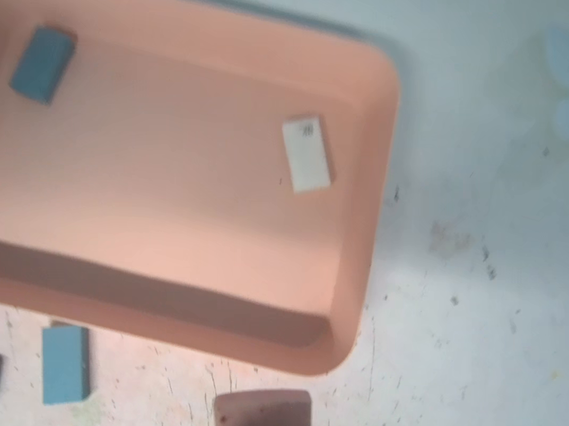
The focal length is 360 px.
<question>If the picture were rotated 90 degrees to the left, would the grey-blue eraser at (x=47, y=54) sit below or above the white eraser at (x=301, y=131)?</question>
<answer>Below.</answer>
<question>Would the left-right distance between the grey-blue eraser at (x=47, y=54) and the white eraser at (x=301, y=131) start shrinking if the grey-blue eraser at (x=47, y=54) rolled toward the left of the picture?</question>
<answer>No.</answer>
